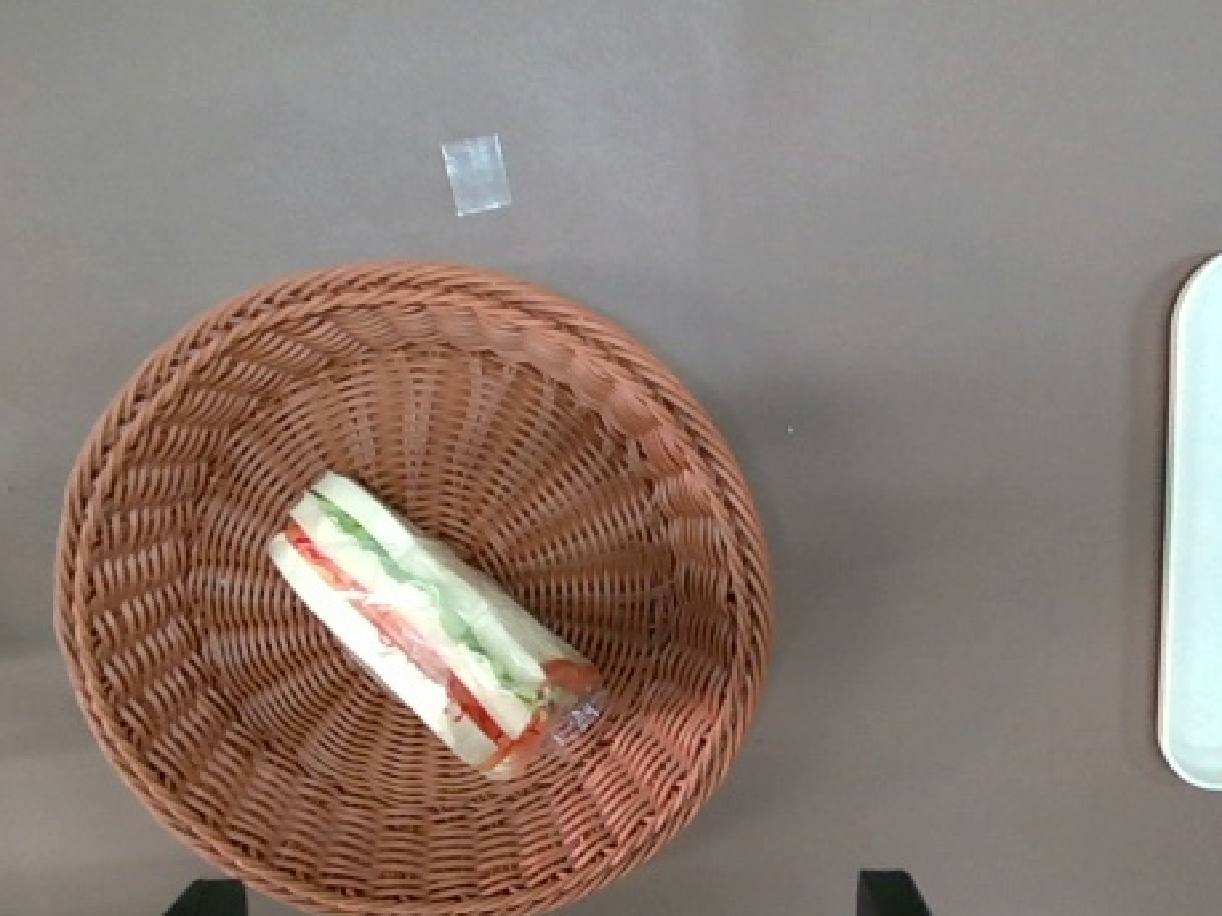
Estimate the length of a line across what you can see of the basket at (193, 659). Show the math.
Actual size: about 29.6 cm
Edges: (54, 596), (770, 596)
Size in the image = 770 - 54 = 716 px
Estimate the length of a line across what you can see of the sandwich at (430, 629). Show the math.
Actual size: about 5.6 cm
Edges: (385, 685), (478, 571)
Size in the image = sqrt((478 - 385)^2 + (685 - 571)^2) = 147 px
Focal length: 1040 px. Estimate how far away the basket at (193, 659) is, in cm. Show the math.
Depth = focal length * actual size / size in the image = 1040 * 29.6 / 716 = 43.0 cm
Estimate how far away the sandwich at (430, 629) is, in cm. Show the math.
Depth = focal length * actual size / size in the image = 1040 * 5.6 / 147 = 39.6 cm
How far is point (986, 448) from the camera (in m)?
0.48
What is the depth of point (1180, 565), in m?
0.49
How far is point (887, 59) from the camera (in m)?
0.44
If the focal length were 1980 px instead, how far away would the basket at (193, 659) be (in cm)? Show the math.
Depth = focal length * actual size / size in the image = 1980 * 29.6 / 716 = 81.9 cm
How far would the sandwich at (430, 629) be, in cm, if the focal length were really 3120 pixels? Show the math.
Depth = focal length * actual size / size in the image = 3120 * 5.6 / 147 = 118.9 cm
